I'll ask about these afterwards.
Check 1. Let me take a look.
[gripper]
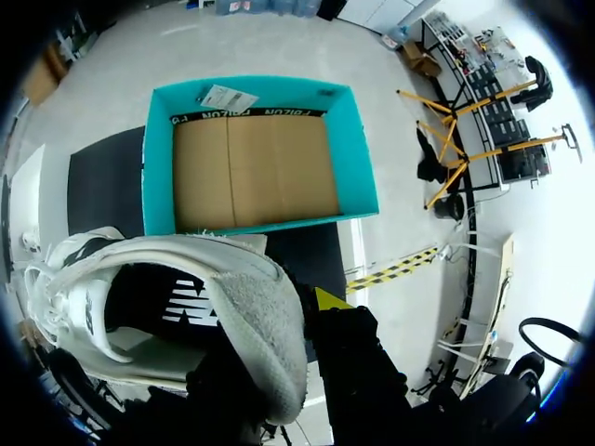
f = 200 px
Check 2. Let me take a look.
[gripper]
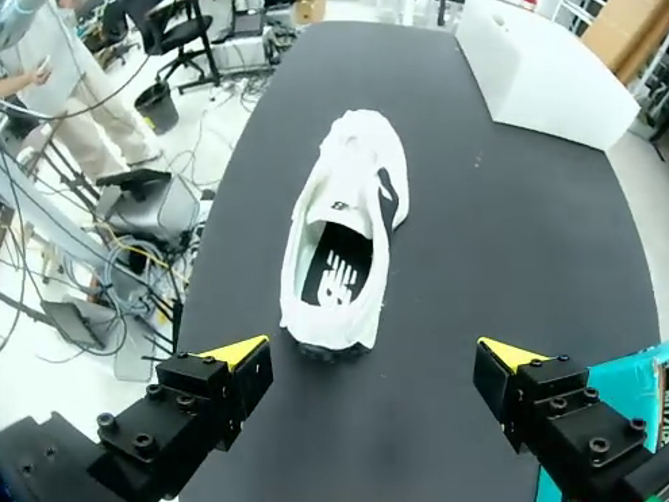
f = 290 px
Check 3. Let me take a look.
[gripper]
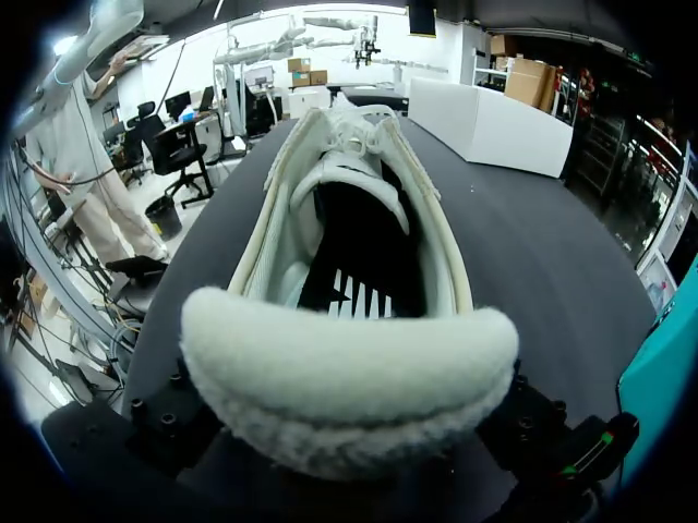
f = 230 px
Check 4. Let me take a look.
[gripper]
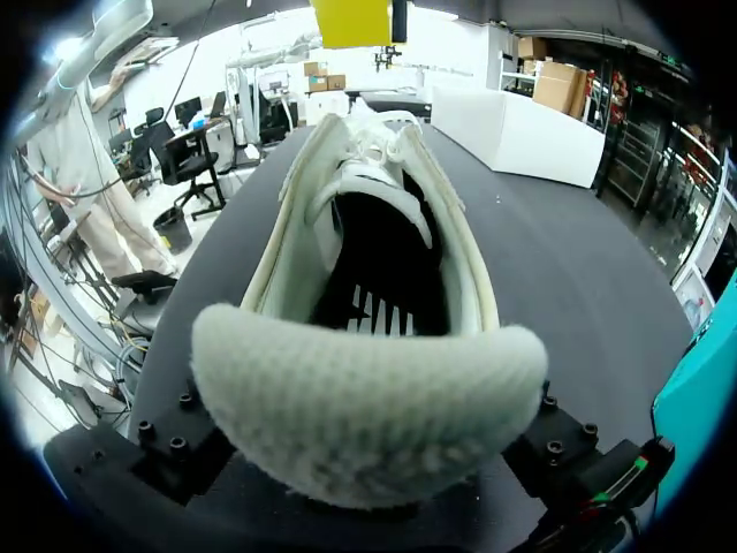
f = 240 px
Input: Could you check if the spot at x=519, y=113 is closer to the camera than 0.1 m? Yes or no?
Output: No.
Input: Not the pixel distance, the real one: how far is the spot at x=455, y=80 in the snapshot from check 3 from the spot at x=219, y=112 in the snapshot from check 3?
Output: The direct distance between the spot at x=455, y=80 in the snapshot from check 3 and the spot at x=219, y=112 in the snapshot from check 3 works out to 4.21 m.
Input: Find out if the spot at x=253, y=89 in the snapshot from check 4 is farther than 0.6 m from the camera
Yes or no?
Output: Yes.
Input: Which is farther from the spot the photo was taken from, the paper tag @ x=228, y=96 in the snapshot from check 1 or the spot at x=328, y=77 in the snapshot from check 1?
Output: Between the paper tag @ x=228, y=96 in the snapshot from check 1 and the spot at x=328, y=77 in the snapshot from check 1, the one lying at greater depth is the spot at x=328, y=77 in the snapshot from check 1.
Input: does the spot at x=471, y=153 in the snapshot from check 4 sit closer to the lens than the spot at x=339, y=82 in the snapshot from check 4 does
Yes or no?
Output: Yes.
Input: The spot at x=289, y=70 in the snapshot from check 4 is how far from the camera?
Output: From where the picture was taken, the spot at x=289, y=70 in the snapshot from check 4 is about 2.76 m away.
